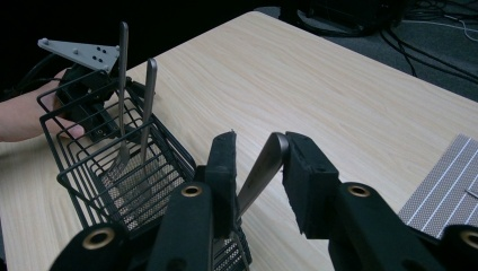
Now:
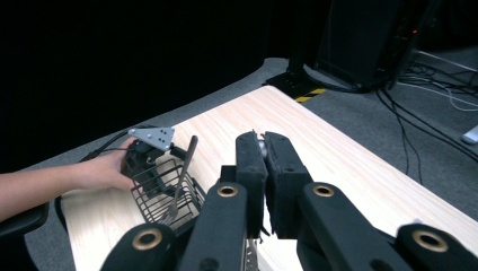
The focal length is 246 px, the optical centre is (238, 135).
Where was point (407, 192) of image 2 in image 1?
[443, 105]
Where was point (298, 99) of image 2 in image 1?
hidden
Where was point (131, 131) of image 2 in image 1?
[41, 41]
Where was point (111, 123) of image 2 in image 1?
hidden
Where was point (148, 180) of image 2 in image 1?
[89, 117]
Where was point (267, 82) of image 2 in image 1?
hidden
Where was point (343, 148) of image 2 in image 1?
[351, 65]
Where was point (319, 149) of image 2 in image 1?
[321, 70]
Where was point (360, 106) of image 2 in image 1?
[363, 50]
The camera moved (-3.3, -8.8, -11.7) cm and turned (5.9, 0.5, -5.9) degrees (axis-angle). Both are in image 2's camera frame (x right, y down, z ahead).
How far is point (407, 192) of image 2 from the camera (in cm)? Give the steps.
In image 1: (443, 105)
Lens distortion: small
Without the rotation = (443, 105) rotated by (-5.9, -0.5, 5.9) degrees = (440, 151)
Shift in y = 151 - 192 = -41 px
Pixels from centre = 151 - 135 = 16 px
Depth = (focal length × move down - pixels from centre × move ahead) / shift = (246 × (-8.8) - 16 × (-11.7)) / (-41) = (-2164.8 - (-187.2)) / (-41) = -1977.6 / (-41) = 48.2 cm
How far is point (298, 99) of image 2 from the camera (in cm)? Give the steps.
In image 1: hidden, so can't triangulate
Depth ≈ 170.1 cm
